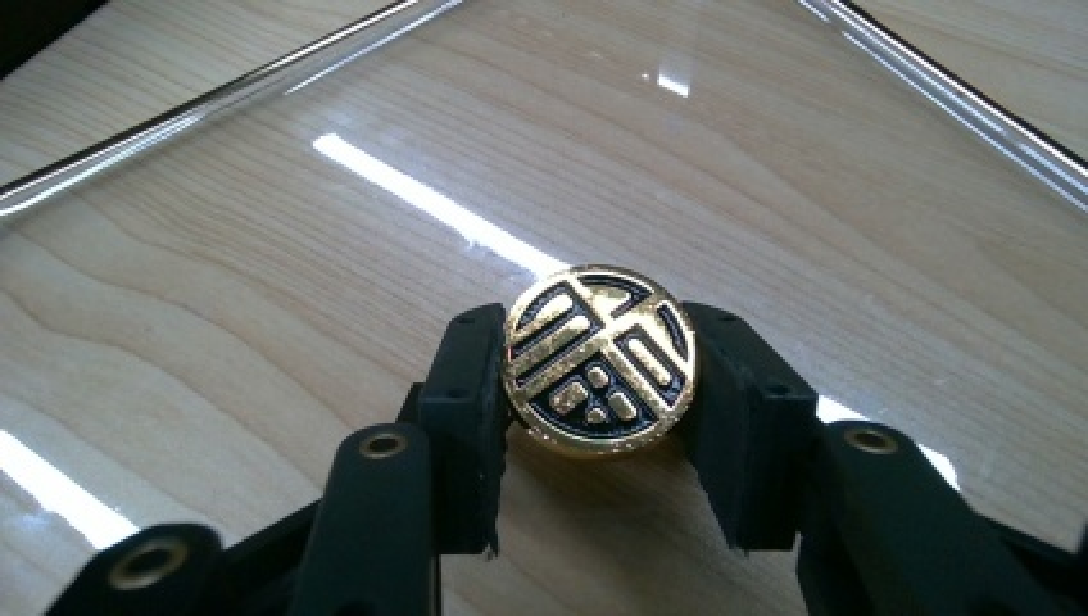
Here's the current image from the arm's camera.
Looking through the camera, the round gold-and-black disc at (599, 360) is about 8 centimeters away.
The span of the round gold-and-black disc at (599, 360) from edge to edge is 3 centimeters.
